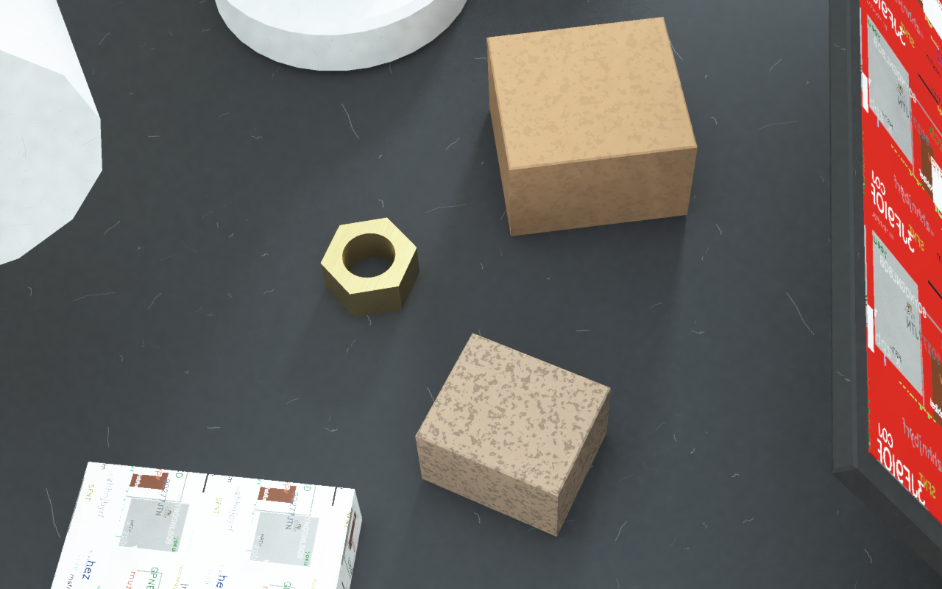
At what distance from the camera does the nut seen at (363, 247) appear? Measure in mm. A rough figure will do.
672 mm
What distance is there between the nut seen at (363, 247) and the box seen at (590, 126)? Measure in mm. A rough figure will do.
120 mm
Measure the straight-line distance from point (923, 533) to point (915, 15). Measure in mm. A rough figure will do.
225 mm
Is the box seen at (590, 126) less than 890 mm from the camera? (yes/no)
yes
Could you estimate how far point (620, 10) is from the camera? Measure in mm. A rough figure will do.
758 mm
